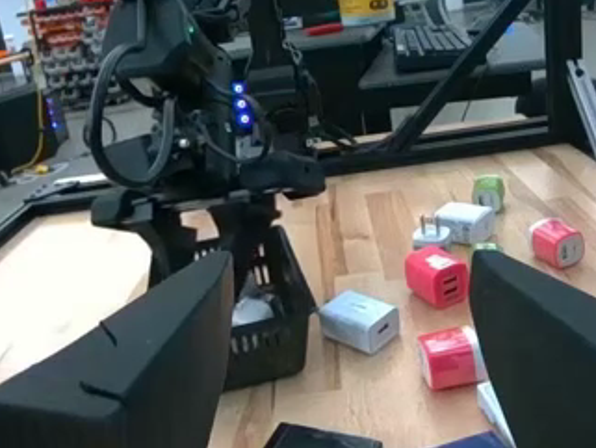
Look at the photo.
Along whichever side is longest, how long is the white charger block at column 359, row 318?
2.2 in
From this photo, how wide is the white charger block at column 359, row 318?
1.4 in
